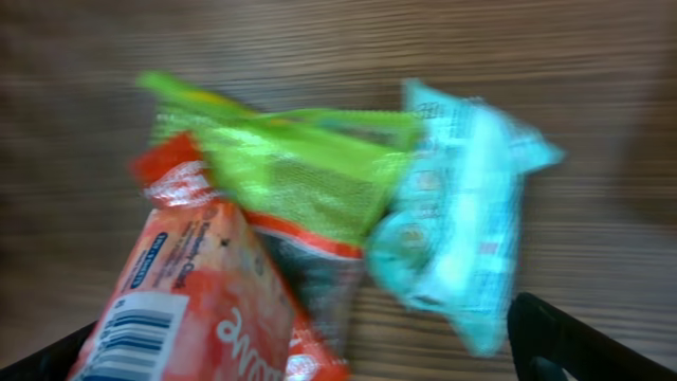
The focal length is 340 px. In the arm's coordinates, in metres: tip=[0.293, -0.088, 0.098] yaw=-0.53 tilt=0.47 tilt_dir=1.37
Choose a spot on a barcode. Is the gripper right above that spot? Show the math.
Barcode: pixel (134, 339)
Going straight down, the gripper lands at: (363, 253)
Offset right in the picture ≈ -0.044 m
Offset up in the picture ≈ -0.002 m
Picture right, in the arm's axes = (cos(yaw), sin(yaw)) = (cos(-0.53), sin(-0.53)) = (0.863, -0.506)
Picture up, in the arm's axes = (-sin(yaw), cos(yaw)) = (0.506, 0.863)
Move = offset right × picture right + offset up × picture up = -0.044 × (0.863, -0.506) + (-0.002) × (0.506, 0.863) = (-0.039, 0.021) m
New position = tip + move = (0.293, -0.088) + (-0.039, 0.021) = (0.254, -0.067) m
Length of the move = √((-0.039)² + 0.021²) = 0.044 m
Lined up (within 0.02 m)? 0.044 ≥ 0.02, so no
